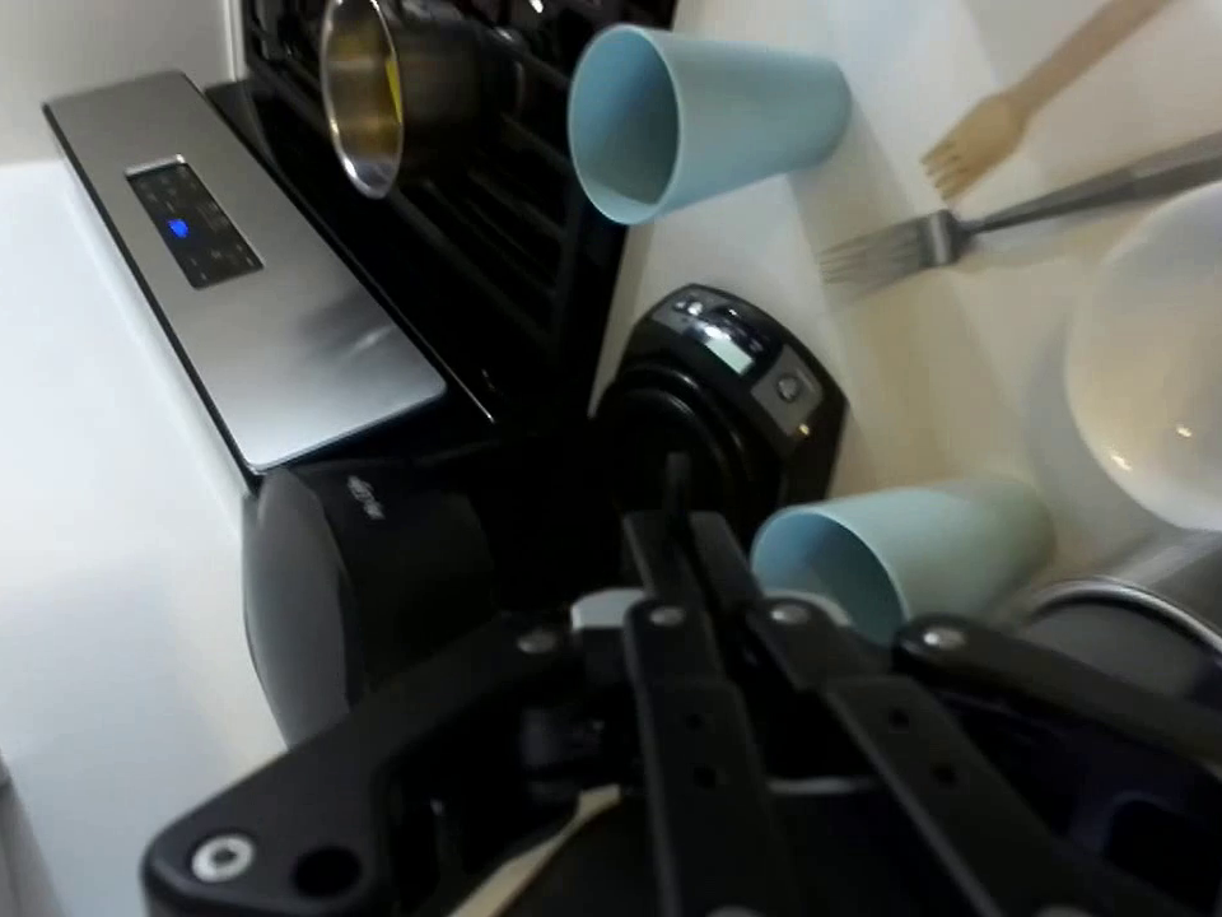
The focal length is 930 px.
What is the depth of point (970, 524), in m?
0.405
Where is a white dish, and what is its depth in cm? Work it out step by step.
Position in the image: (1151, 371)
Endpoints: (1189, 192), (1189, 527)
Size in pixels = 527 - 192 = 335 px
Physical size ~ 12.6 cm
Depth = focal length * physical size / size in pixels = 930 * 12.6 / 335 = 35.0 cm
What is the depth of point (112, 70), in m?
1.294
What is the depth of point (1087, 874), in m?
0.074
